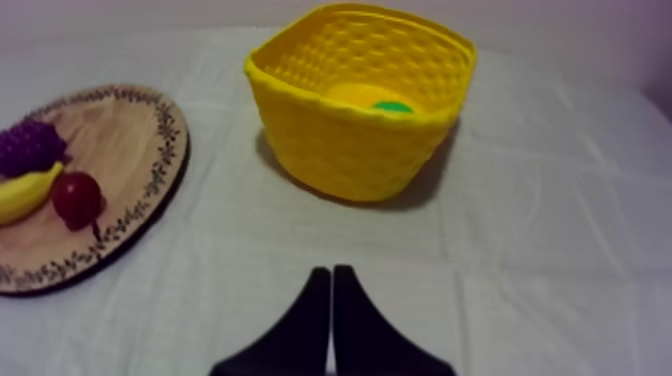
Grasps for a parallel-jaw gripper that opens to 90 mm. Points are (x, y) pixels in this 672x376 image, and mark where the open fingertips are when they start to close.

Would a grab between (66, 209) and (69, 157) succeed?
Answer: No

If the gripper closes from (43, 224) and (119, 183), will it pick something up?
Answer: Yes

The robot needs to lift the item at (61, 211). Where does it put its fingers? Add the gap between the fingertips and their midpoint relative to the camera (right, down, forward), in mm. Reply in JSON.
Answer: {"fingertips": [[51, 225], [111, 185]], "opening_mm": 68, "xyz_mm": [-234, 14, 284]}

